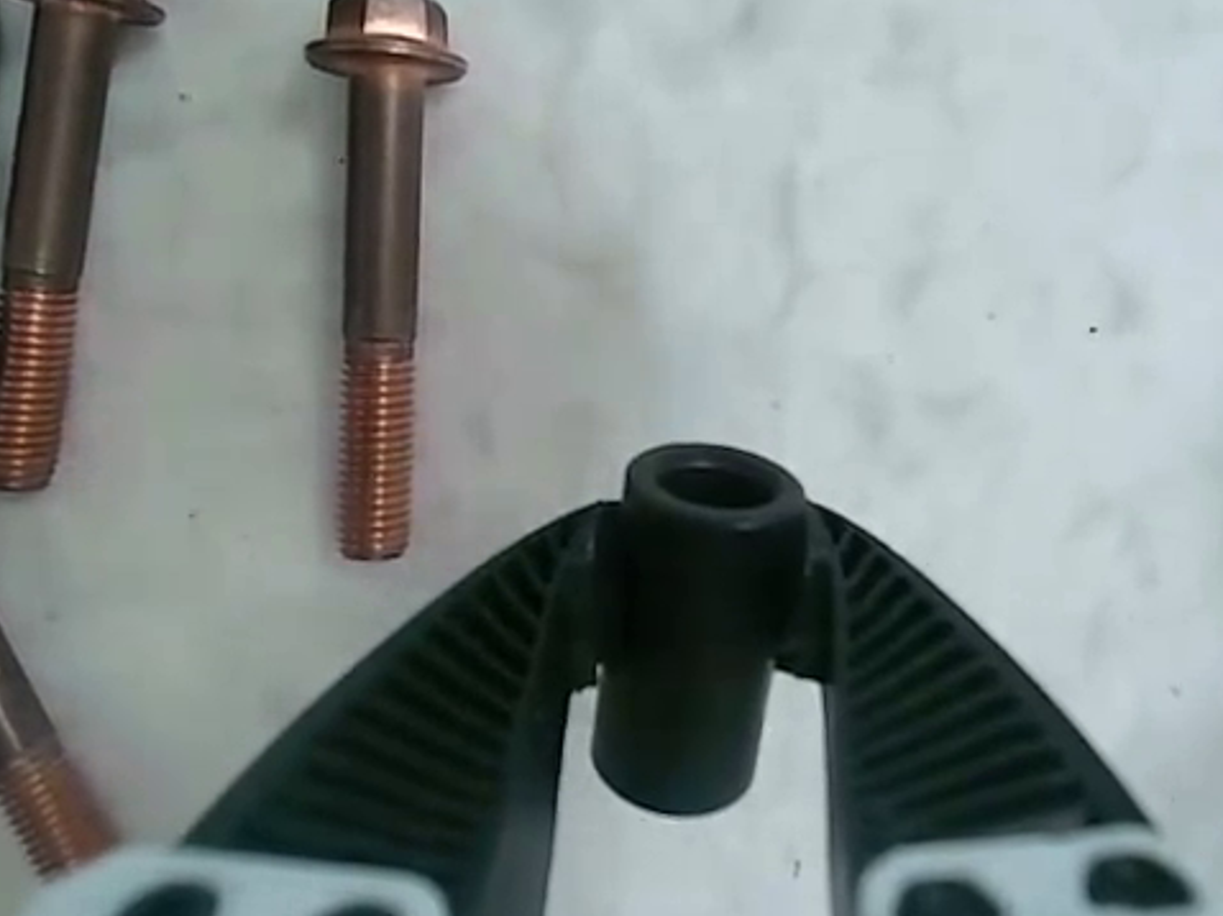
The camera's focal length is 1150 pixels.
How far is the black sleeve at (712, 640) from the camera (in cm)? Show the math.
Physical size ≈ 4.0 cm
Edge pixels: (712, 446), (712, 812)
Apparent size = 812 − 446 = 366 px
Distance from the camera = focal length × physical size / apparent size = 1150 × 4.0 / 366 = 12.6 cm
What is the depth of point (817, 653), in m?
0.114
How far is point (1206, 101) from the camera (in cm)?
15.8
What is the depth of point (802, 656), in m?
0.118
